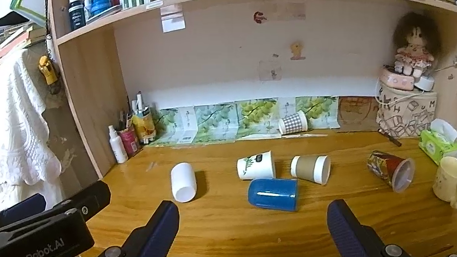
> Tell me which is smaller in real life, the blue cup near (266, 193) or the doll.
blue cup
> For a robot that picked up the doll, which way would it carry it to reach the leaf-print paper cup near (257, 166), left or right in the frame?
left
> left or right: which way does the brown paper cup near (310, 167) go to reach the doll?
right
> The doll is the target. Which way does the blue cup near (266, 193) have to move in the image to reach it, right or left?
right
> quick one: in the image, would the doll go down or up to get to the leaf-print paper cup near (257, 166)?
down
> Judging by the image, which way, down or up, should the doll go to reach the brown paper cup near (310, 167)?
down
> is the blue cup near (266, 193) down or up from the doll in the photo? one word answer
down
